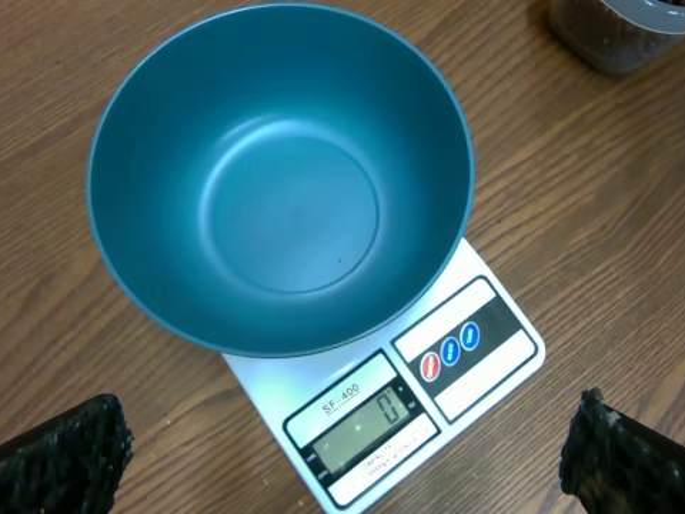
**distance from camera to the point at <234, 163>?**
0.269 m

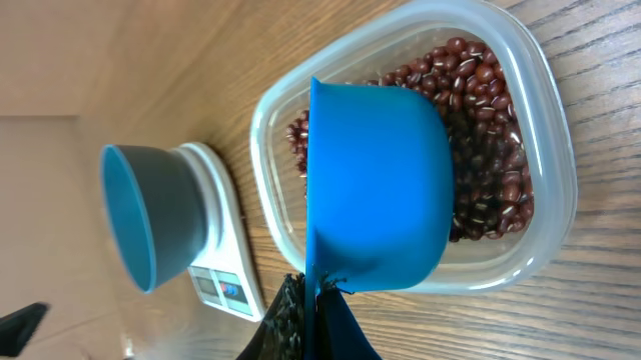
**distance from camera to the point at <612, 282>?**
0.151 m

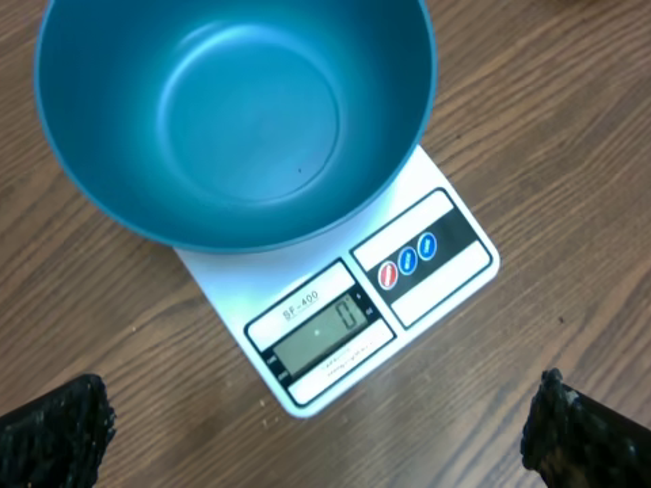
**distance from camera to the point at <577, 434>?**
0.079 m

